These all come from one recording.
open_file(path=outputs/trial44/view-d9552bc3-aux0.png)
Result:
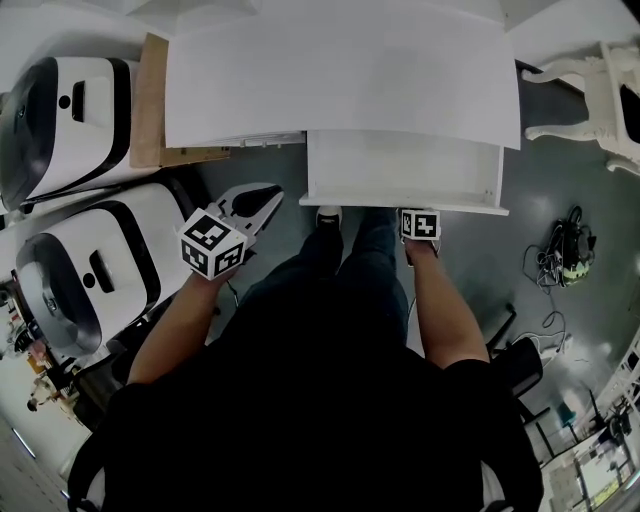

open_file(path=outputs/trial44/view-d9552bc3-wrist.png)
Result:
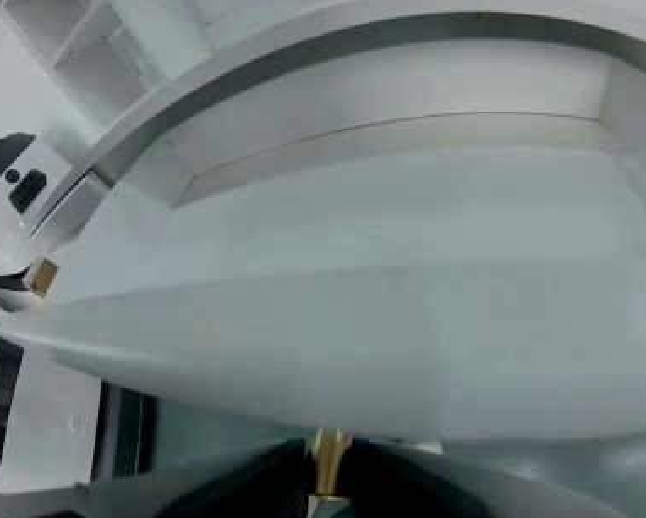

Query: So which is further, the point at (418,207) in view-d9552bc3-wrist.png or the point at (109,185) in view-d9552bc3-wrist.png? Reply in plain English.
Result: My answer is the point at (109,185) in view-d9552bc3-wrist.png.
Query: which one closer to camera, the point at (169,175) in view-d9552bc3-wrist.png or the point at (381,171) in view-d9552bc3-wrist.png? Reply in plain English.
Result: The point at (381,171) in view-d9552bc3-wrist.png, by the look of it.
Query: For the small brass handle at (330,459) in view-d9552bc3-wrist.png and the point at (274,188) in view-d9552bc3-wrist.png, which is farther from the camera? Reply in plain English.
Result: Probably the point at (274,188) in view-d9552bc3-wrist.png.
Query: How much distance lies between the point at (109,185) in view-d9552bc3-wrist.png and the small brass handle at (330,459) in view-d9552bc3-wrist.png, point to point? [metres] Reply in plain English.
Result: My estimate is 0.372 meters.
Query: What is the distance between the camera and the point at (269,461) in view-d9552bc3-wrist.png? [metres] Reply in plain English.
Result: Its depth is about 0.068 meters.
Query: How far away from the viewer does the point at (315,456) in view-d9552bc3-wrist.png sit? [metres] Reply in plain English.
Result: Its depth is about 0.085 meters.
